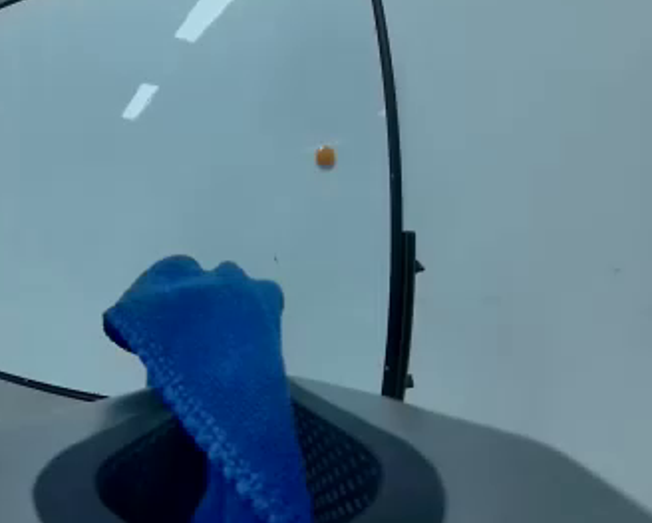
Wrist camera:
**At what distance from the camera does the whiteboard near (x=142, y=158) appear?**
15.9 in

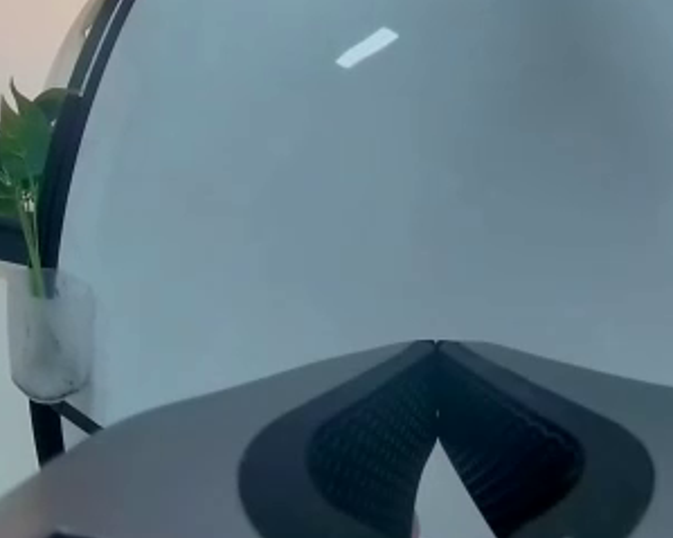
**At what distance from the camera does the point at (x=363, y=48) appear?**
8.7 in

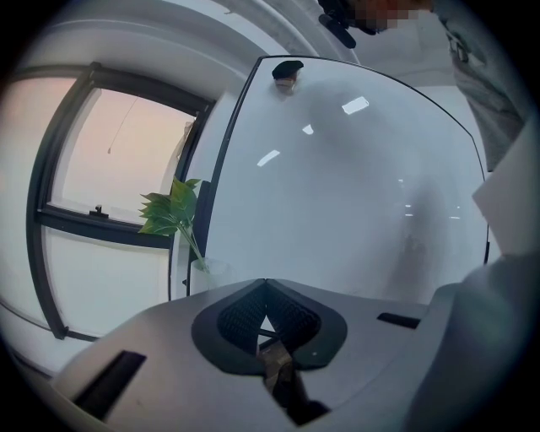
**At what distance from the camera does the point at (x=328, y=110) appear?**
9.5 in

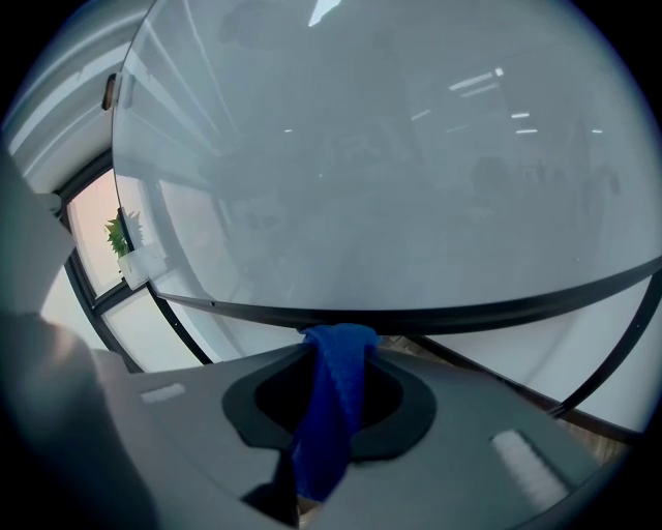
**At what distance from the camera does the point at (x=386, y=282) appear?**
3.8 in

